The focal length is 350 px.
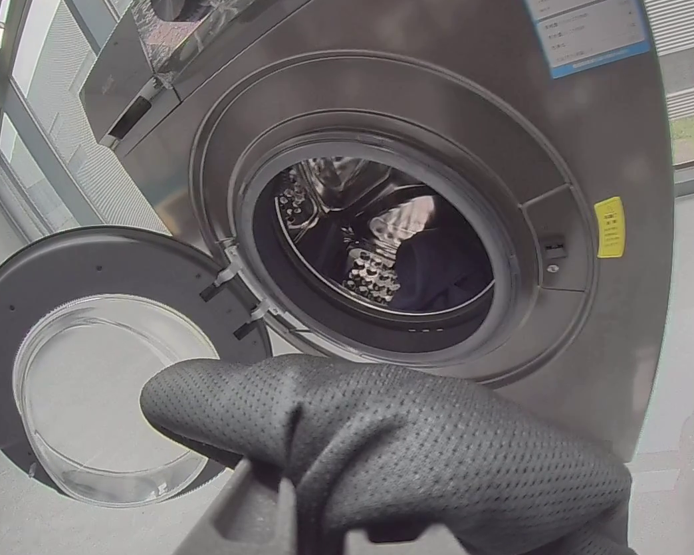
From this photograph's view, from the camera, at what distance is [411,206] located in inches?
25.02

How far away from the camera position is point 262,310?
491 millimetres

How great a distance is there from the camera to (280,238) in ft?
1.549

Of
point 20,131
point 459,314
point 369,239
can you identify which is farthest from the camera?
point 20,131

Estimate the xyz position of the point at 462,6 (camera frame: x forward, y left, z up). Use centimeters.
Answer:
(16.4, -7.4, 15.8)

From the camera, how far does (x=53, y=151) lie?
6.191ft

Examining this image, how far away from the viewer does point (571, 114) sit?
0.187 meters

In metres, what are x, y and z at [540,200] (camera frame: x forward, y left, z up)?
(0.245, -0.150, 0.055)

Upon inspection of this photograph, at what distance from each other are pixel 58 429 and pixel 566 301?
0.624m

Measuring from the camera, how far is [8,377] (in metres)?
0.318

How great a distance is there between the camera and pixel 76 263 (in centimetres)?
33.9

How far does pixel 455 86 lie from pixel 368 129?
79mm

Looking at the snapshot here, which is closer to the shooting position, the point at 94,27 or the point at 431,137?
the point at 431,137

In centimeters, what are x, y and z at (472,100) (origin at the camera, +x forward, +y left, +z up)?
(21.0, -8.8, 11.7)

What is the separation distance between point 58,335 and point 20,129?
2.654 metres

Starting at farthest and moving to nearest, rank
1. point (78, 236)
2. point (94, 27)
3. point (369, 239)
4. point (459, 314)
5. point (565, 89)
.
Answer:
point (94, 27) > point (369, 239) > point (459, 314) > point (78, 236) > point (565, 89)

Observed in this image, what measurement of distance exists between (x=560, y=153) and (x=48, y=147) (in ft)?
9.764

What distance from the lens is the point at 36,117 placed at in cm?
174.2

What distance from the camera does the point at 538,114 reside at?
0.645 ft

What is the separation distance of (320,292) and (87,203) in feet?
8.426

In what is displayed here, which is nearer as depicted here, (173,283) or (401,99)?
(401,99)

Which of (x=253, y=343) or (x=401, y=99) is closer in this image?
(x=401, y=99)

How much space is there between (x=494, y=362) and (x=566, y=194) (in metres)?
0.241
